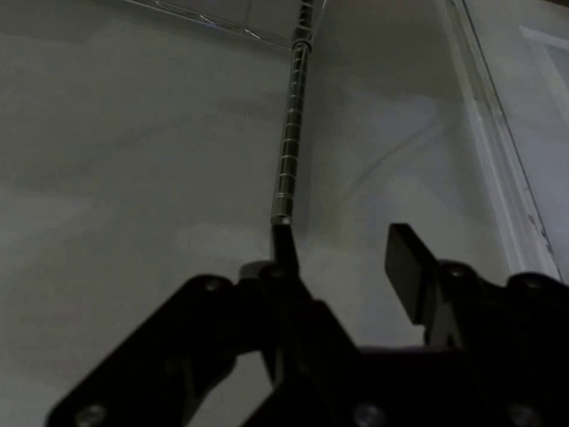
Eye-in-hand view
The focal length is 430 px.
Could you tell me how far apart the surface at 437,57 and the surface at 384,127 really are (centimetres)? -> 21.7 centimetres
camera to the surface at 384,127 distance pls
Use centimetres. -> 55.6 centimetres
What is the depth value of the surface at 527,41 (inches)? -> 31.9 inches
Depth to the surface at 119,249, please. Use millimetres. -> 360 millimetres
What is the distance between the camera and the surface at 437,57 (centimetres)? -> 68.7 centimetres
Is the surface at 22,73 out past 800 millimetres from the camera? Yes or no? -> no
